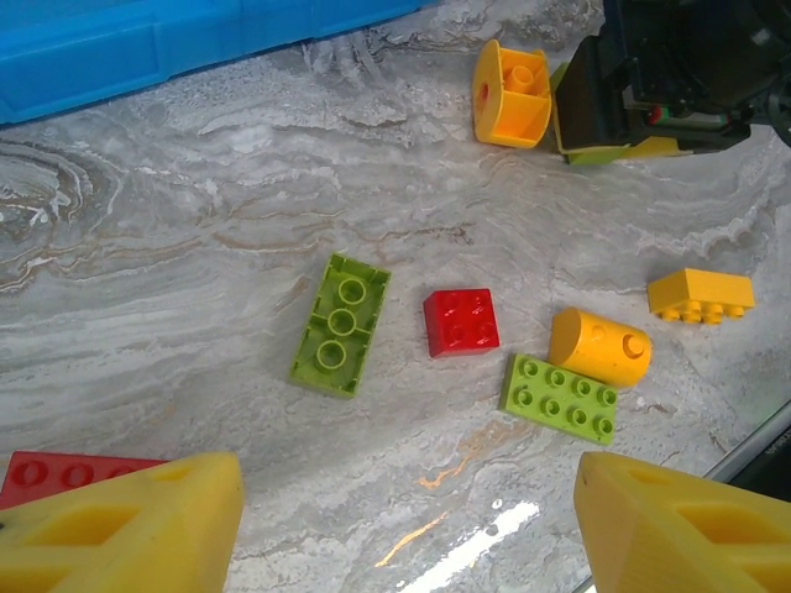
If the flat red brick seen at (62, 472) were nudged slightly rightward in the image, would it get farther sideways from the green brick seen at (340, 324)? no
If the flat red brick seen at (62, 472) and the orange cylinder seen at (600, 346) swapped places, would the flat red brick seen at (62, 472) end up farther left in the picture? no
If this photo were rotated 90 degrees clockwise, would the small red brick seen at (461, 321) end up below or above the orange cylinder seen at (600, 346)? above
Seen from the camera, does reaching the green brick seen at (340, 324) from its right put the hand between the small red brick seen at (461, 321) and the green brick seen at (340, 324)? yes
If this photo were rotated 180 degrees, which would then sit nearer the top edge, the flat red brick seen at (62, 472) or the green brick seen at (340, 324)? the flat red brick
